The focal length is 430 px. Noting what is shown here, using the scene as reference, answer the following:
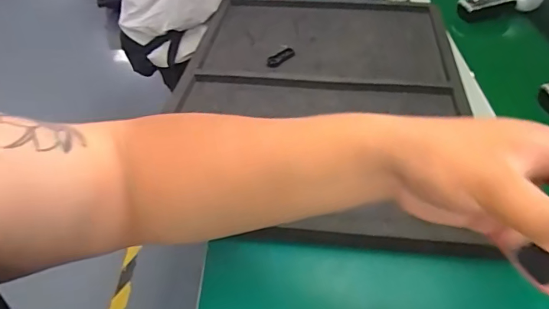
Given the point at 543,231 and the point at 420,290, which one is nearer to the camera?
the point at 543,231

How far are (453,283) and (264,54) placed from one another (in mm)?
467

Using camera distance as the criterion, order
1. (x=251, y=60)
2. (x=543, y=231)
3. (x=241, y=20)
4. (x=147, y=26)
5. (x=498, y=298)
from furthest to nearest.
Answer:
1. (x=147, y=26)
2. (x=241, y=20)
3. (x=251, y=60)
4. (x=498, y=298)
5. (x=543, y=231)

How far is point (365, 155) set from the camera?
292 millimetres

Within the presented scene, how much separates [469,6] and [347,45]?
28.3cm

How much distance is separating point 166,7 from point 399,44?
539 millimetres

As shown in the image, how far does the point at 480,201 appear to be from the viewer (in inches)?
9.96

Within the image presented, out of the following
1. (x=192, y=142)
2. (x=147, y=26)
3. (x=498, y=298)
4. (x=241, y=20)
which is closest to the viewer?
(x=192, y=142)

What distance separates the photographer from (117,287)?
128.2 centimetres

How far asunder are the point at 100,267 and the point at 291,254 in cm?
88.1

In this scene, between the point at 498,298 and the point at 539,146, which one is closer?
the point at 539,146

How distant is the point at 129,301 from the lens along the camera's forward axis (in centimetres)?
122.9

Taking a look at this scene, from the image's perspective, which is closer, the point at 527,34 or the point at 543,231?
the point at 543,231

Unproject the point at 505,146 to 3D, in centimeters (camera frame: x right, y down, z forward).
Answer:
(14.2, -0.5, 25.7)

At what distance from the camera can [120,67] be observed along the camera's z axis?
265.4cm

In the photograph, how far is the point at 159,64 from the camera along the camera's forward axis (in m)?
1.06

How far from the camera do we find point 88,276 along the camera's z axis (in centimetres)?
111.1

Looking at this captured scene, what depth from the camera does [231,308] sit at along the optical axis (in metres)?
0.42

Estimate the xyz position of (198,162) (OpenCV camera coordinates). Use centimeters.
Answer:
(-5.7, 0.6, 32.1)

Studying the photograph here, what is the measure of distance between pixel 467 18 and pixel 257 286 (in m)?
0.69

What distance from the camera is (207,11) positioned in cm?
94.0

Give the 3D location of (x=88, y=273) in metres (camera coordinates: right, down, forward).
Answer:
(-0.462, 0.294, 1.109)

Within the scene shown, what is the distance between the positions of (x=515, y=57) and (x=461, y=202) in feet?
2.48
